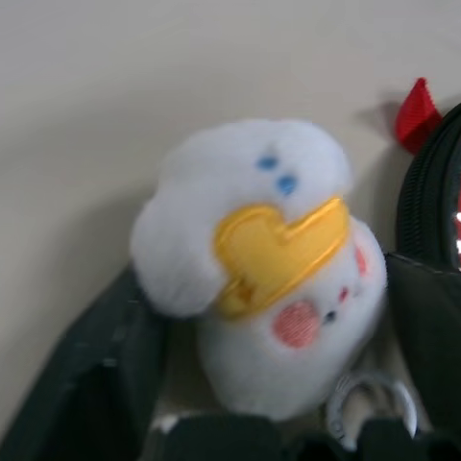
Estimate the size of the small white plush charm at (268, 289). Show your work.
Physical span ≈ 6.7 cm
Opposite edges: (209, 130), (313, 408)
Apparent span = √((313 − 209)² + (408 − 130)²) = 297 px
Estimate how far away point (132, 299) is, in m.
0.073
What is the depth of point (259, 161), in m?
0.082
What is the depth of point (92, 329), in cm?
6.6
